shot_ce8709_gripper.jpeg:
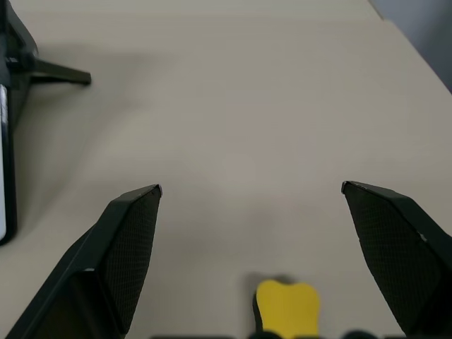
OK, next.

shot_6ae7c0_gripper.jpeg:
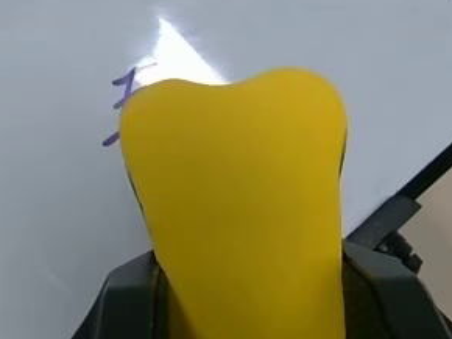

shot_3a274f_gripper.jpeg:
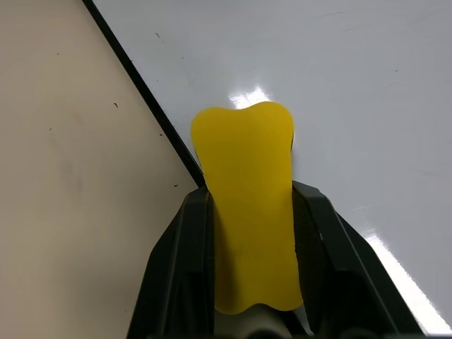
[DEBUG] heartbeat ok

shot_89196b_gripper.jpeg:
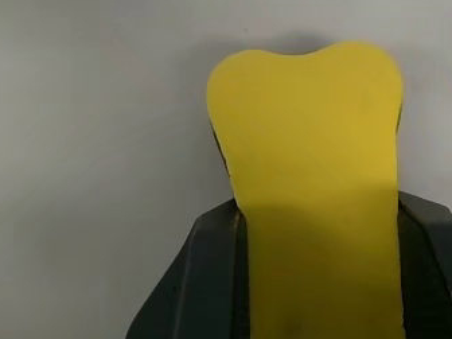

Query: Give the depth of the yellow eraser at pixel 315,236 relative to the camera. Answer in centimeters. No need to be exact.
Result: 9 cm, roughly.
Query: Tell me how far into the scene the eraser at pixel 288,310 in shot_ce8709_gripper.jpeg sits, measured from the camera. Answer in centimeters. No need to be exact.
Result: 16 cm, roughly.
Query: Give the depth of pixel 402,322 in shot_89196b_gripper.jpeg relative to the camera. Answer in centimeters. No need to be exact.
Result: The depth is 8 cm.
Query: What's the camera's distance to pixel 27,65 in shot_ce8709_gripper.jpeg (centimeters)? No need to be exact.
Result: It's 20 cm away.
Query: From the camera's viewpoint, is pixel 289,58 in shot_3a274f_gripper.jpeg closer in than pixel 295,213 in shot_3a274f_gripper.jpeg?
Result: nope
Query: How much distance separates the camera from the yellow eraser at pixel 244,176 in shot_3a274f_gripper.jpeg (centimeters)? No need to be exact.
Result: I'd estimate 9 cm.
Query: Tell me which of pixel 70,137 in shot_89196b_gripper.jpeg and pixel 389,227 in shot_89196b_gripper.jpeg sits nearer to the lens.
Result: The closer one is pixel 389,227 in shot_89196b_gripper.jpeg.
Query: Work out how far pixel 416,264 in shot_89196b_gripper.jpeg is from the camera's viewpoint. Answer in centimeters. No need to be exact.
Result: Pixel 416,264 in shot_89196b_gripper.jpeg sits about 8 cm away.
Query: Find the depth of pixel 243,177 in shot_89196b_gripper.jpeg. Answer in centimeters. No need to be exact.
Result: It's roughly 9 cm from the lens.
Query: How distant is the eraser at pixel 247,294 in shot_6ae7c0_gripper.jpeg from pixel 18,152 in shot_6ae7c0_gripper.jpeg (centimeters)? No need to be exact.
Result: Straight line: 14 cm.
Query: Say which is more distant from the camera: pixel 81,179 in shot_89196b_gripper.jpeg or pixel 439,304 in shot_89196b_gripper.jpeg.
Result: That's pixel 81,179 in shot_89196b_gripper.jpeg.
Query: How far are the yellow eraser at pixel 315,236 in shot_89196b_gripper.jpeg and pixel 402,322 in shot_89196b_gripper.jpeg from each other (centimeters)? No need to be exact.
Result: They're about 2 cm apart.
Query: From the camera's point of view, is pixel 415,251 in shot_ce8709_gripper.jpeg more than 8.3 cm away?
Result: nope
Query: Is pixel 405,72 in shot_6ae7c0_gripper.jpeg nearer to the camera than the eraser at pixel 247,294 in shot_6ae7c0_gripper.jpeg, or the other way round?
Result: The eraser at pixel 247,294 in shot_6ae7c0_gripper.jpeg is closer.
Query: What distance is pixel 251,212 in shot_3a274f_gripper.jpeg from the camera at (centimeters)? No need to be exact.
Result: Pixel 251,212 in shot_3a274f_gripper.jpeg sits about 9 cm away.
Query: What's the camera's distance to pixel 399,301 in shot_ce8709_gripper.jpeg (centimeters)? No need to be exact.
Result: Estimated at 7 cm.
